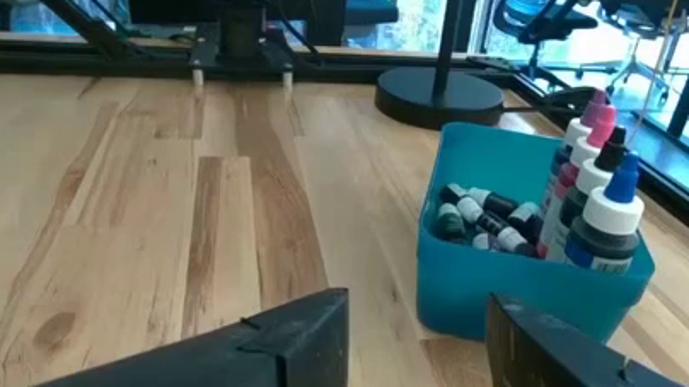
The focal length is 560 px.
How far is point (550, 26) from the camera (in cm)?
296.5
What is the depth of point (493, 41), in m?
3.22
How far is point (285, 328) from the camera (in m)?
0.08
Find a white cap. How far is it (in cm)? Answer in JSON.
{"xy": [609, 215], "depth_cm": 27.8}
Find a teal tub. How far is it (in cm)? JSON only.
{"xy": [495, 159], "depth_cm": 45.0}
